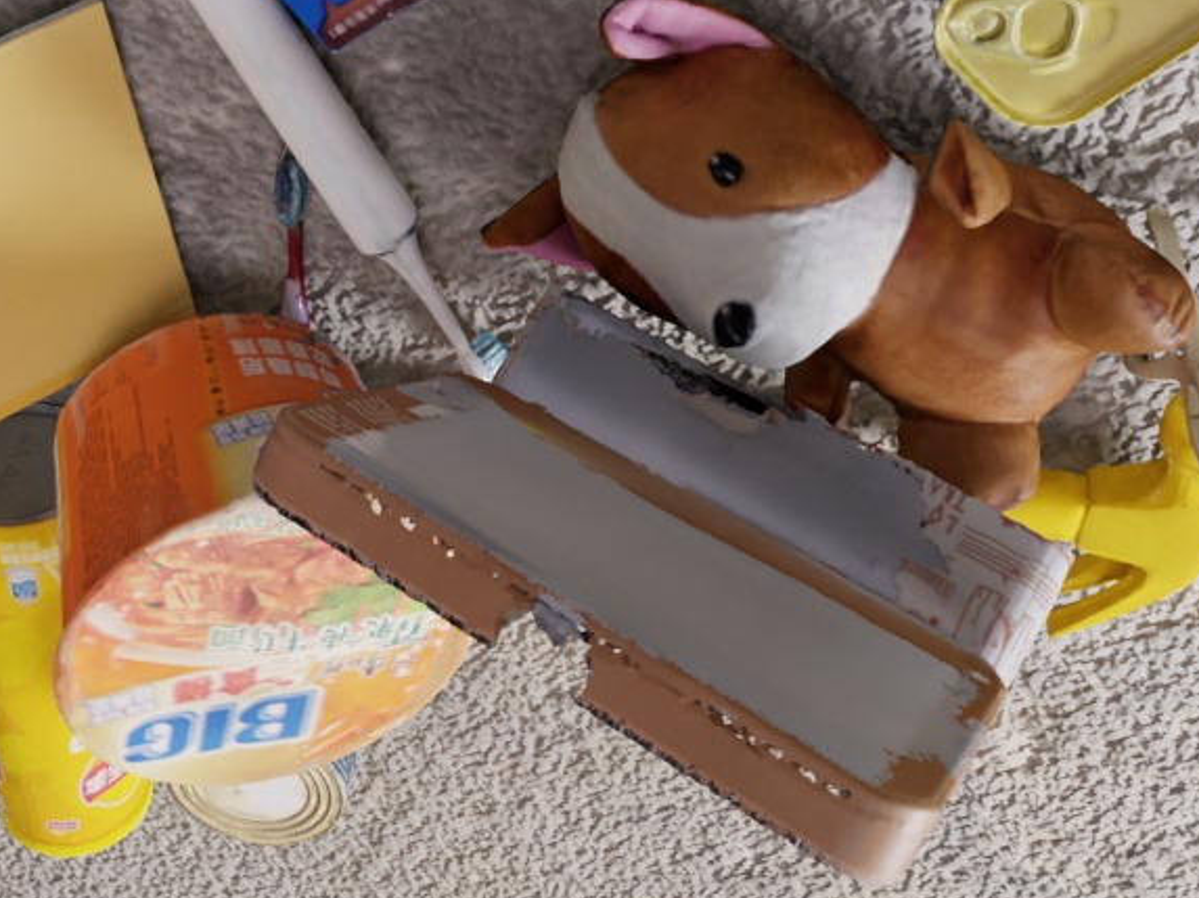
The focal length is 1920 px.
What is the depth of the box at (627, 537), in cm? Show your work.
Opposite edges: (286, 408), (964, 775)
True span ≈ 22.0 cm
Span in pixels = √((964 - 286)² + (775 - 408)²) = 771 px
Distance = focal length × true span / span in pixels = 1920 × 22.0 / 771 = 54.8 cm
